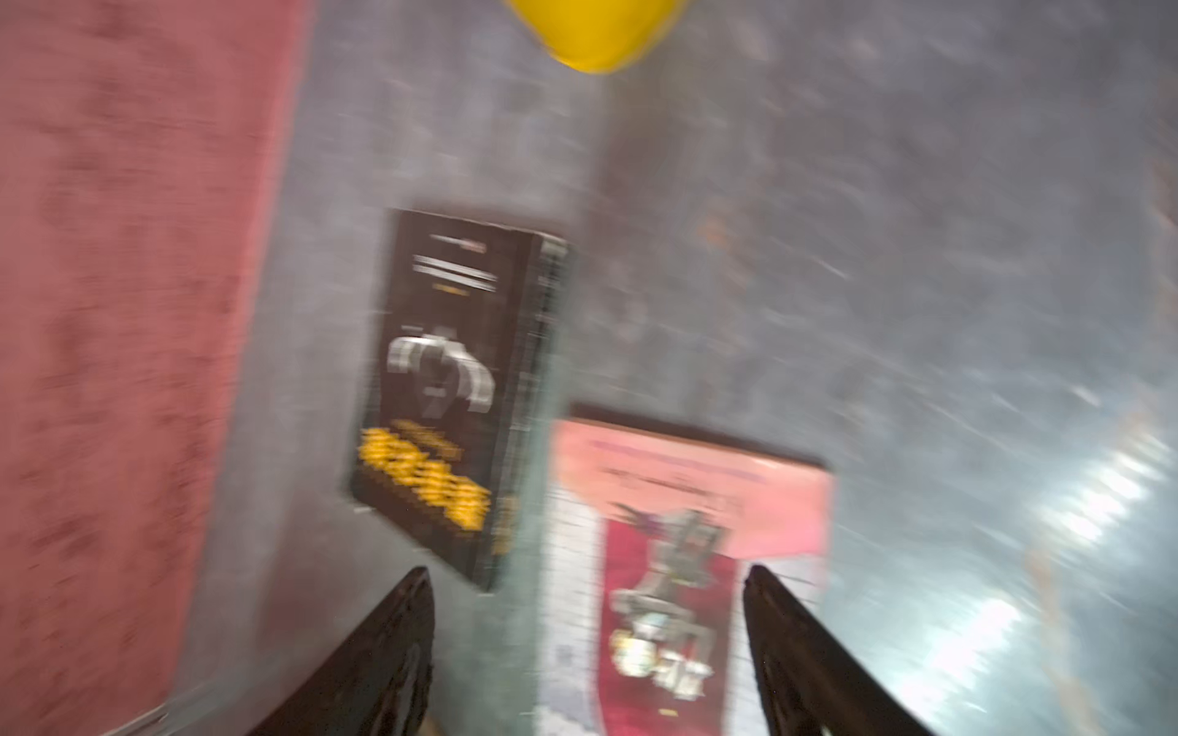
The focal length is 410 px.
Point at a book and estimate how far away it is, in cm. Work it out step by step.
Location: (476, 277)
Edge pixels: (423, 545), (484, 223)
Size in pixels = sqrt((484 - 423)**2 + (545 - 223)**2) = 328 px
Actual size ~ 20.9 cm
Distance from the camera = focal length * actual size / size in pixels = 410 * 20.9 / 328 = 26.1 cm
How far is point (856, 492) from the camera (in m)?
0.17
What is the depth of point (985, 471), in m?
0.15
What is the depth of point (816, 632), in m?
0.07
